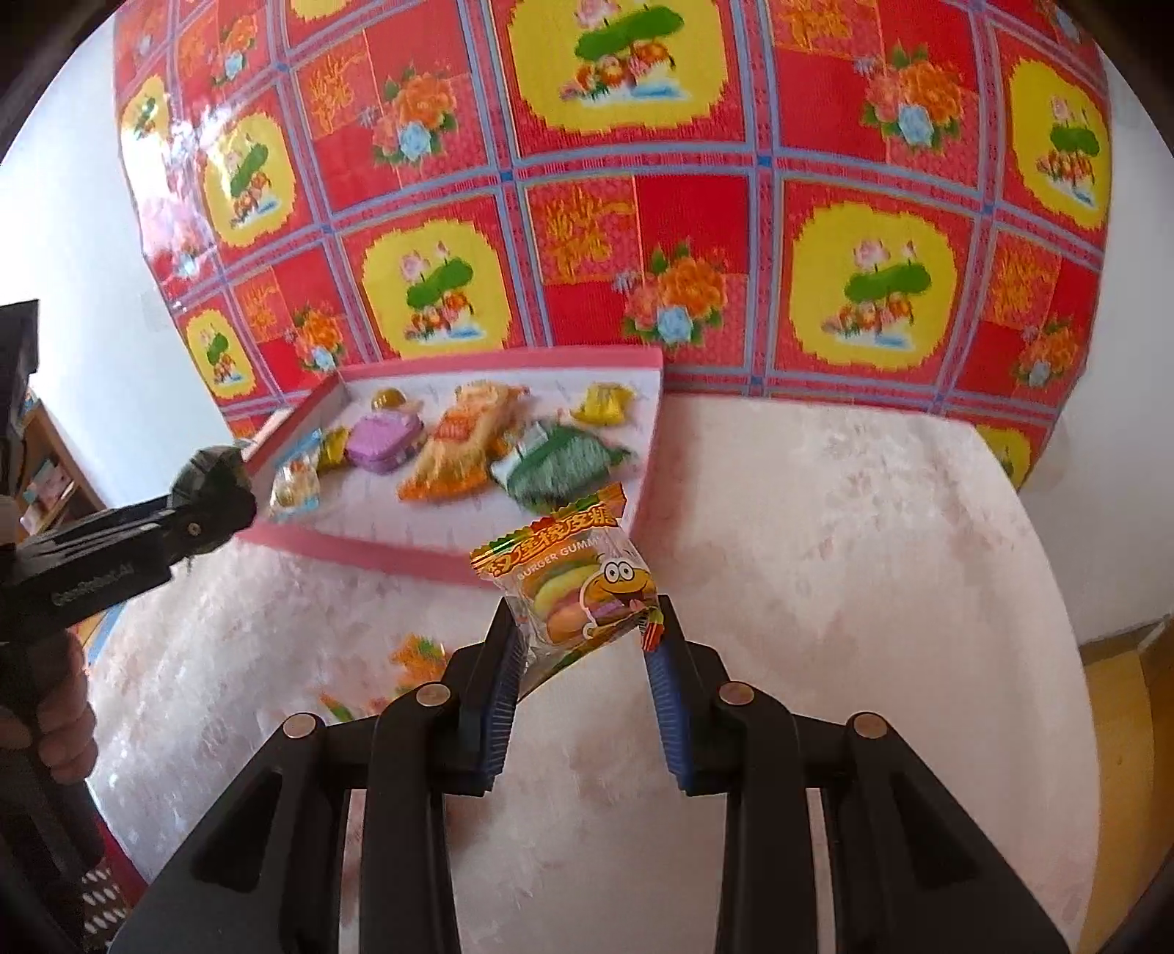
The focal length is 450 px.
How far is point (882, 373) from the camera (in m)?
0.250
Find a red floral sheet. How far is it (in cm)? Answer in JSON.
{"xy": [821, 200], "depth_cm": 18.6}
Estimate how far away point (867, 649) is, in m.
0.147
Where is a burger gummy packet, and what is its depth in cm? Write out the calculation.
Pixel: (577, 584)
Edges: (512, 611), (642, 560)
Apparent size = sqrt((642 - 512)^2 + (611 - 560)^2) = 140 px
Actual size ≈ 3.5 cm
Depth = focal length * actual size / apparent size = 450 * 3.5 / 140 = 11.2 cm
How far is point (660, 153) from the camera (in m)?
0.191
